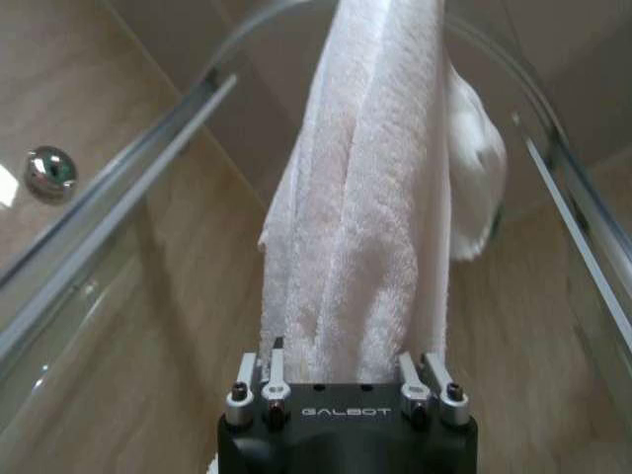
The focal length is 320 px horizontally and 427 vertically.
Query: Say how far pixel 66,85 is from pixel 98,25.
A: 22.4 centimetres
B: 11.5 centimetres
Result: A
Query: what depth is pixel 243,85 at
A: 146.9 centimetres
B: 102.8 centimetres
Result: B
Query: What's the straight distance from pixel 243,85 over to pixel 198,48?
A: 9.6 centimetres
B: 15.9 centimetres
Result: B
Query: Depth comparison between pixel 28,68 and pixel 98,25: which is farther?
A: pixel 28,68
B: pixel 98,25
Result: B
Query: Could you work out the distance between pixel 28,68 and pixel 210,315?
A: 62.5 centimetres
B: 107.6 centimetres
Result: A
